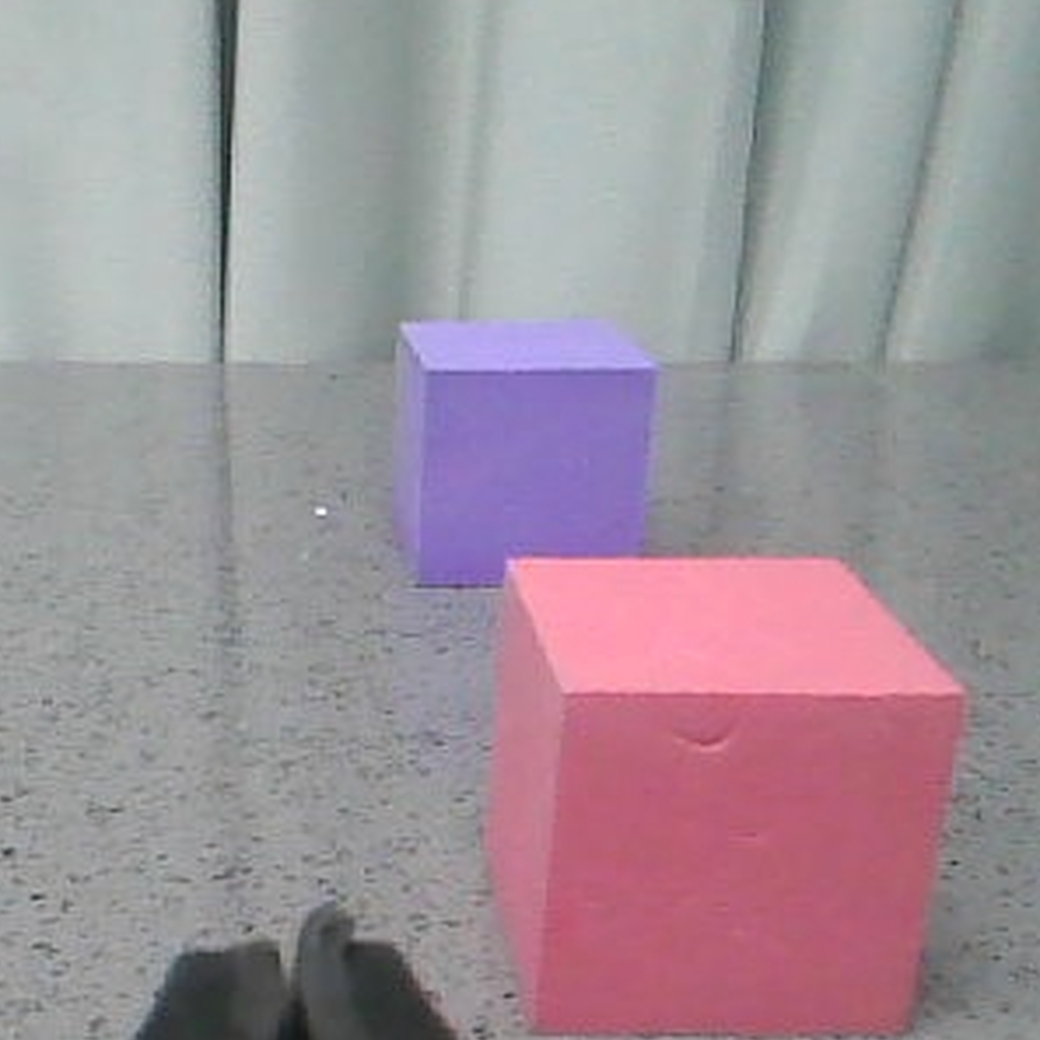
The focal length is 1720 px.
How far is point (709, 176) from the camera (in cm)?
67.3
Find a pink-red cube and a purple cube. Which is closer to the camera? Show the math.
Pink-red cube: pixel (726, 737), depth ≈ 25.6 cm
Purple cube: pixel (527, 421), depth ≈ 44.6 cm
Comparison: 25.6 < 44.6
Answer: pink-red cube
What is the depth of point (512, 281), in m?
0.696
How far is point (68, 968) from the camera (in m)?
0.291
